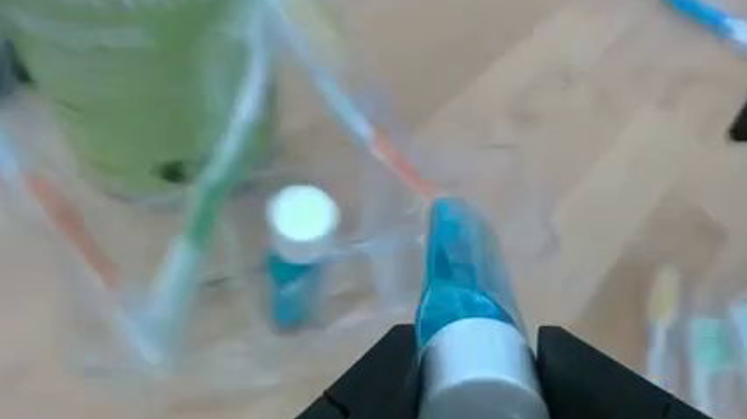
Prompt: Is it true or false that the blue tube at 465,321 lies on the side of the small blue bottle at 298,249 opposite the right?
Response: false

Prompt: Is the sign of range_to(the blue tube at 465,321) minus range_to(the small blue bottle at 298,249) negative or positive?
Response: negative

Prompt: Looking through the back of a transparency of this image, is the small blue bottle at 298,249 on the right or left of the blue tube at 465,321?
Response: right

Prompt: Sorting items by how far they are from the camera, closest first, does the small blue bottle at 298,249 come after the blue tube at 465,321?
Response: yes

